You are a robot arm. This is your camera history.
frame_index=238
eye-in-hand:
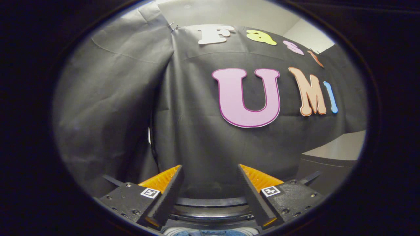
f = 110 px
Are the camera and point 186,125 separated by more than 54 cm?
no
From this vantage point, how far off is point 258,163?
31.3 cm
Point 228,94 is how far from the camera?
34.1 cm
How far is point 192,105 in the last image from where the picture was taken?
35.6 cm
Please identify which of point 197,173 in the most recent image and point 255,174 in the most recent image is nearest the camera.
point 255,174 in the most recent image
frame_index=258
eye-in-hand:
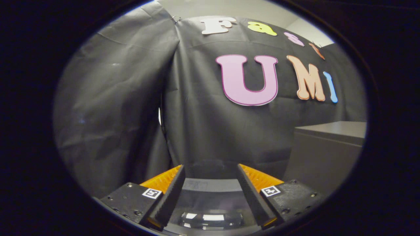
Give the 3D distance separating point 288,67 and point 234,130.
38.1 cm
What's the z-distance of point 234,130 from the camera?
32.8 cm
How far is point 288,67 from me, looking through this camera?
30.4 cm
